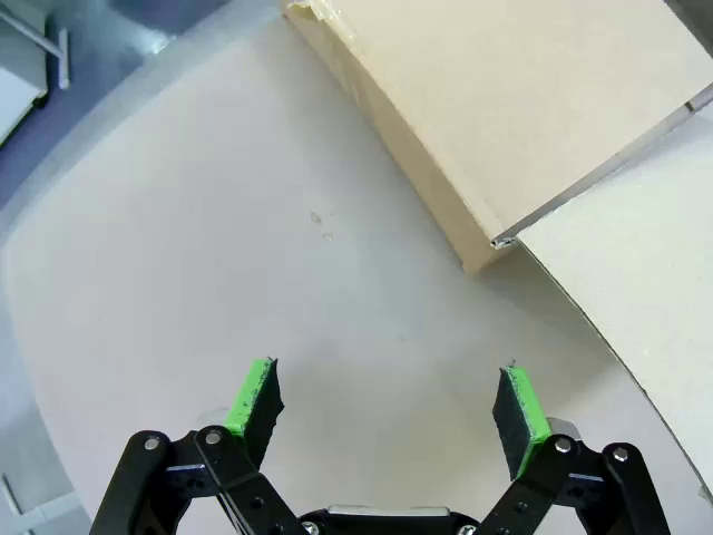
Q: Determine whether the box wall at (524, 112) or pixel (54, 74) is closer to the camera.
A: The box wall at (524, 112) is in front.
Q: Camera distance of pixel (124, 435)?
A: The depth is 26.7 centimetres.
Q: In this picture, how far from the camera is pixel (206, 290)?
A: Roughly 26.6 centimetres from the viewpoint.
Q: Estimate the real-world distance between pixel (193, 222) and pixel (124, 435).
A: They're about 17.9 centimetres apart.
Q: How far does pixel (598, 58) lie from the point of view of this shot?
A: That's 13.2 centimetres.
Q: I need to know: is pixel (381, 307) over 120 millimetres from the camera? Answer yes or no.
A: Yes
